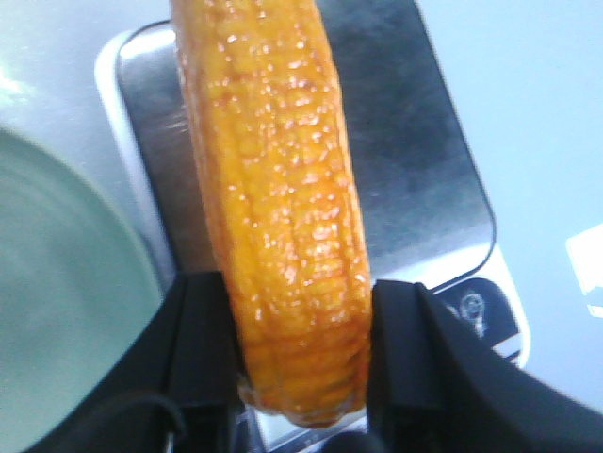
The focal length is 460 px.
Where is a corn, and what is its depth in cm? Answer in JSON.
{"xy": [284, 209], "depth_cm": 9.4}
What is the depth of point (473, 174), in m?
0.211
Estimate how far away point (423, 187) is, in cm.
20.3
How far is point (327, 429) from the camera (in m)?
0.185
